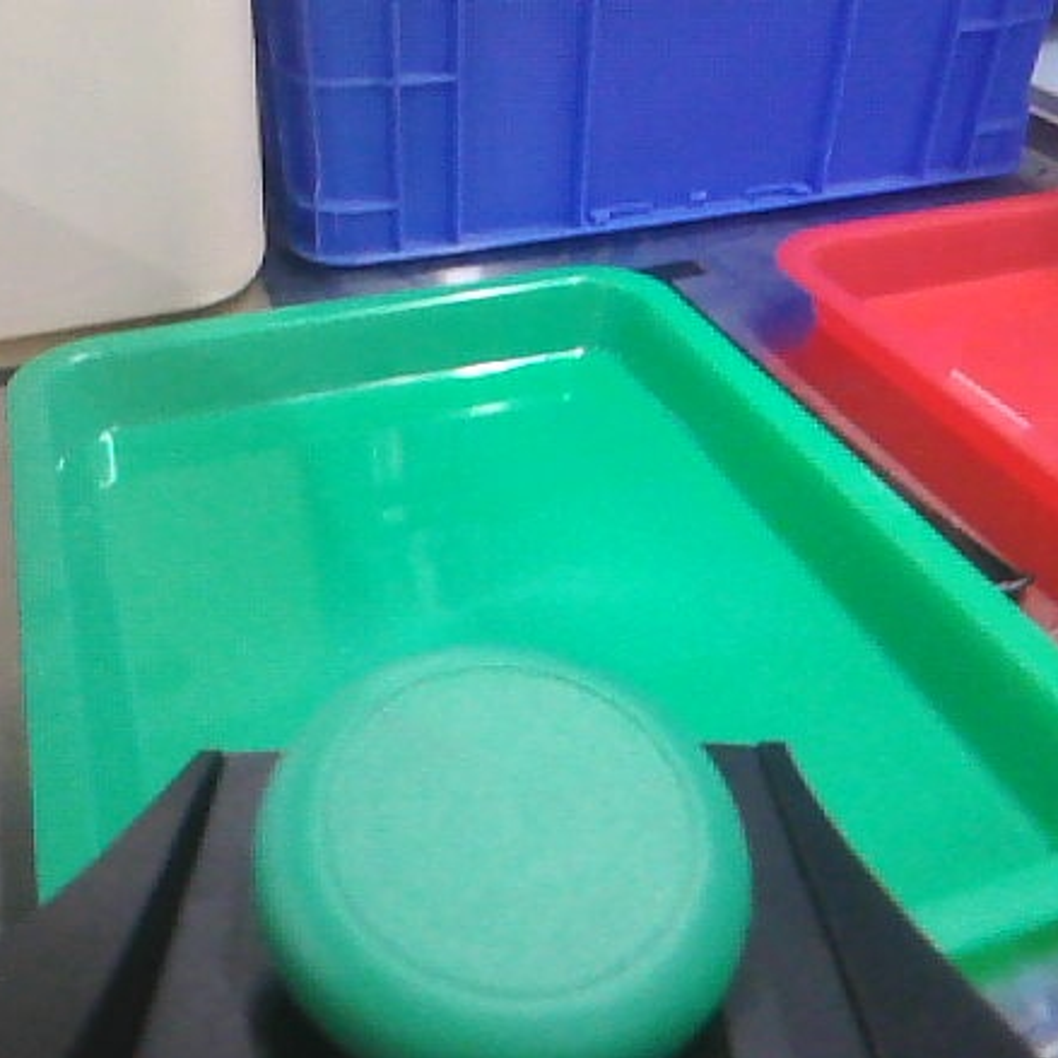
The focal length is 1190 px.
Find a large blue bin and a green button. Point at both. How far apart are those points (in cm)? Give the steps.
Large blue bin: at (439, 126), depth: about 54.1 cm
Green button: at (504, 866), depth: about 8.2 cm
Difference across the image: about 20.7 cm
Depth difference = 54.1 - 8.2 = 45.9 cm
Straight-line distance = sqrt(difference across the image^2 + depth difference^2) = sqrt(20.7^2 + 45.9^2) = 50.4 cm
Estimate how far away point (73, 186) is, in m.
0.474
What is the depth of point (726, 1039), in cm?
7.8
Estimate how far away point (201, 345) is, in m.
0.452
